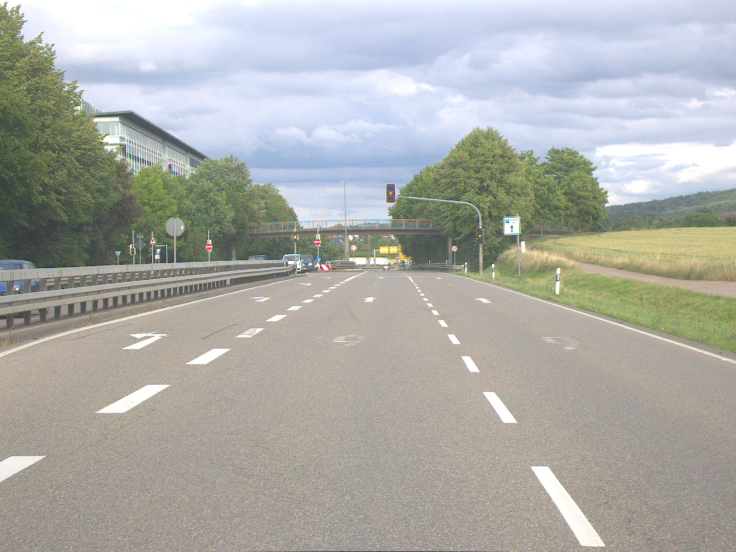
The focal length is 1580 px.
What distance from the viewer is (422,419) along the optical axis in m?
14.2

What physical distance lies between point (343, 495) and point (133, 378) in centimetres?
943

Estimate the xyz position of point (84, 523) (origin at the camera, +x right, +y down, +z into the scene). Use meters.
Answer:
(-1.57, 1.37, 8.75)

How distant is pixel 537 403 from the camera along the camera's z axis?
51.8 ft

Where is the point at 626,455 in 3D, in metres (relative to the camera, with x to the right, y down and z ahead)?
(1.93, 1.33, 11.78)

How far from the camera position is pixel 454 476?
34.8 ft

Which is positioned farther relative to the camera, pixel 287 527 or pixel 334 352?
pixel 334 352

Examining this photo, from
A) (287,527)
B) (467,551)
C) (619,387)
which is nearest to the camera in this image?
(467,551)

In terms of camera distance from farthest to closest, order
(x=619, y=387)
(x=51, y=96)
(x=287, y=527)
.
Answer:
(x=51, y=96), (x=619, y=387), (x=287, y=527)

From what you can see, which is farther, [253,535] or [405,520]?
[405,520]

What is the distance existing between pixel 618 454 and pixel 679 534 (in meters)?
3.36

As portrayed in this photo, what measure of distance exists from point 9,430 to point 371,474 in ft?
12.9

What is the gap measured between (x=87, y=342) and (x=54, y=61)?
180 ft

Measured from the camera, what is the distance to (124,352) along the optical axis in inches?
914

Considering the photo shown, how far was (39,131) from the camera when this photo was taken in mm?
75565

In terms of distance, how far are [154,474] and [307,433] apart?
2641 millimetres

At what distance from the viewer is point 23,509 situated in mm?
9147

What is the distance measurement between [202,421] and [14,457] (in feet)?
8.71

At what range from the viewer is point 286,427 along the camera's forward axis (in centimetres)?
1353

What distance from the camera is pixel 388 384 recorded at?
1789 cm

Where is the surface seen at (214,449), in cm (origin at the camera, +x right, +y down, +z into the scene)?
(-116, 130, 1193)

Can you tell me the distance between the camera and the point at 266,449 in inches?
471
